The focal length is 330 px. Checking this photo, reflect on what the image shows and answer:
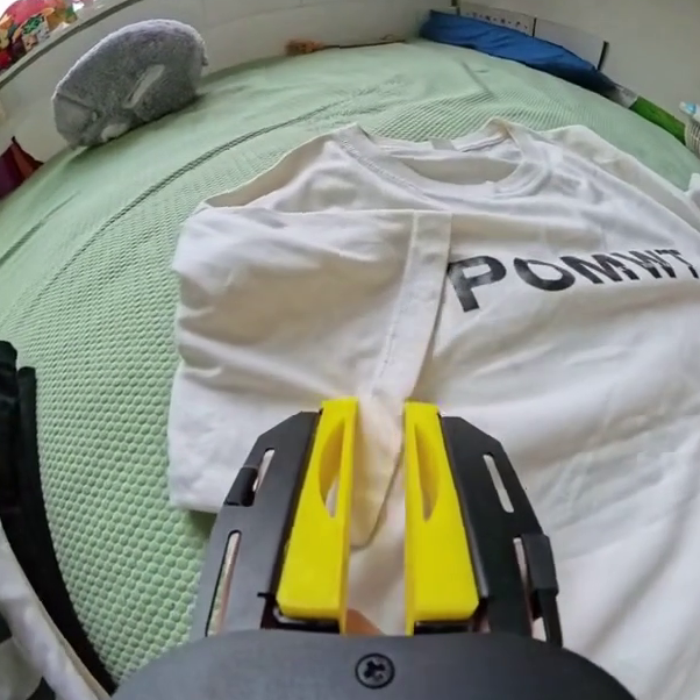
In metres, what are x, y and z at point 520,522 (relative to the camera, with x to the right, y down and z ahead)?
(0.043, 0.042, 0.067)

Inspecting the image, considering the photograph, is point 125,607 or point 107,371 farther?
point 107,371

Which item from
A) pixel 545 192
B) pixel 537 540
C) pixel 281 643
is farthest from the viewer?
pixel 545 192

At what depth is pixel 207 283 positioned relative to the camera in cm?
18.3

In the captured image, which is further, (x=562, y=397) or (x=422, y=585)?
(x=562, y=397)

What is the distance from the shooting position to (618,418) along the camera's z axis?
0.146m

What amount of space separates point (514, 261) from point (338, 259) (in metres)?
0.119

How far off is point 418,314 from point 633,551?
0.184 m

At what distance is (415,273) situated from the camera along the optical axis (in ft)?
0.682

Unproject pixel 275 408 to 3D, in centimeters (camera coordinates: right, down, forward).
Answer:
(-3.9, 2.9, 16.5)

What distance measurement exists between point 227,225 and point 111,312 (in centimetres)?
11.7

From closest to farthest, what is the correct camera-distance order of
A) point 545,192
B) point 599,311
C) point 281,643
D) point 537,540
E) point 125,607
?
1. point 281,643
2. point 537,540
3. point 125,607
4. point 599,311
5. point 545,192

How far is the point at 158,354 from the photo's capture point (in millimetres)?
196

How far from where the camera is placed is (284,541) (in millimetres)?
68

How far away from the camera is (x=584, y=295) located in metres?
0.188

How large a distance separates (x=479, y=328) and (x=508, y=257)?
0.067 m

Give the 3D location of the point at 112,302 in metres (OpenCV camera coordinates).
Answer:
(-0.192, -0.047, 0.230)

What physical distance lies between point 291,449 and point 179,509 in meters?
0.103

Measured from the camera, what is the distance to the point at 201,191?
1.000ft

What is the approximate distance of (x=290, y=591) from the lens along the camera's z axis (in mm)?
56

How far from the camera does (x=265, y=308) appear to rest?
0.187 meters

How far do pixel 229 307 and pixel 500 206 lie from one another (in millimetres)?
217
